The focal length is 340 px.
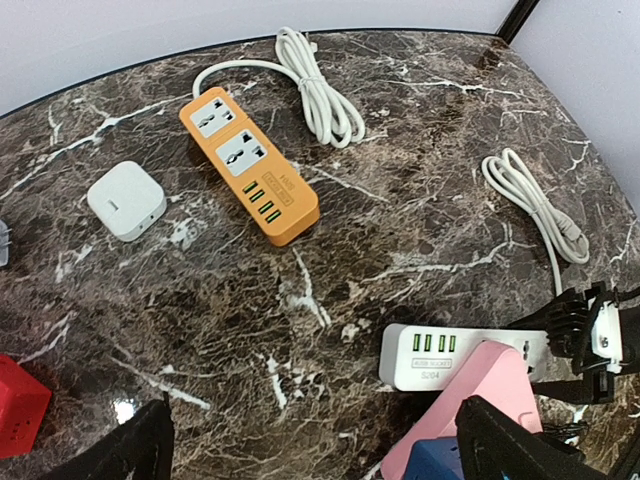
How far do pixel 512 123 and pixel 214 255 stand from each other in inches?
17.88

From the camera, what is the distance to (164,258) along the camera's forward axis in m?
0.26

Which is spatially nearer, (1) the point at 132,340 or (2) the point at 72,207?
(1) the point at 132,340

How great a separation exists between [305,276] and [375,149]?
0.531ft

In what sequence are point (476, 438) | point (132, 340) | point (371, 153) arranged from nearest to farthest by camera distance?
point (476, 438)
point (132, 340)
point (371, 153)

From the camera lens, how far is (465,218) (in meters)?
0.34

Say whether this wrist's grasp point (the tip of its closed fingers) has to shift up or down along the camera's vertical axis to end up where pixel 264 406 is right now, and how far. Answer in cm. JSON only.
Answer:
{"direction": "down", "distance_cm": 6.7}

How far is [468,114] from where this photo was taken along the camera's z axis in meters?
0.41

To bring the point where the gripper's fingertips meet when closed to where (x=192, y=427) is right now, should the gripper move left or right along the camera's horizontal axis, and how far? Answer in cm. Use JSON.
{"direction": "left", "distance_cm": 8.9}

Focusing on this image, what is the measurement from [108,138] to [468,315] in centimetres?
39.4

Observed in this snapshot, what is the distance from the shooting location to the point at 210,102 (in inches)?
11.53

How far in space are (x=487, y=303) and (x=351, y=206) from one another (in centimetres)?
16.3

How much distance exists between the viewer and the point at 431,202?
0.34 meters

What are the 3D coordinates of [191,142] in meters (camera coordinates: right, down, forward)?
(-0.117, -0.096, 0.312)

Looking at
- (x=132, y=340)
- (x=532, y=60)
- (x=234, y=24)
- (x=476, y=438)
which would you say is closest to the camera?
(x=476, y=438)

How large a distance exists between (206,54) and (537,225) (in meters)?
0.46

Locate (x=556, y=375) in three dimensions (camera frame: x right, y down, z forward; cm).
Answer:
(26.1, 14.3, 28.1)

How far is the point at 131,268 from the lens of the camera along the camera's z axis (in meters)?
0.25

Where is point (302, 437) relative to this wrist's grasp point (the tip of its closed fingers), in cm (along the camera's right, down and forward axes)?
(-0.9, 9.1, 13.4)

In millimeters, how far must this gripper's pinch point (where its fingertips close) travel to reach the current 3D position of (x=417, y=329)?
164

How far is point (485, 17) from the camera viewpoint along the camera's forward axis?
56.4 cm

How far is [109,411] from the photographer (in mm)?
205

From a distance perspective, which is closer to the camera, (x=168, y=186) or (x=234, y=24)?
(x=168, y=186)

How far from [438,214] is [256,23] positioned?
35.2cm

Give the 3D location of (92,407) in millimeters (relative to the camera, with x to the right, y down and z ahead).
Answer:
(-166, 126, 203)

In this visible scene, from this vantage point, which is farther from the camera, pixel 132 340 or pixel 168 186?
pixel 168 186

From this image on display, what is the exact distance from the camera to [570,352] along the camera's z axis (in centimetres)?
16.1
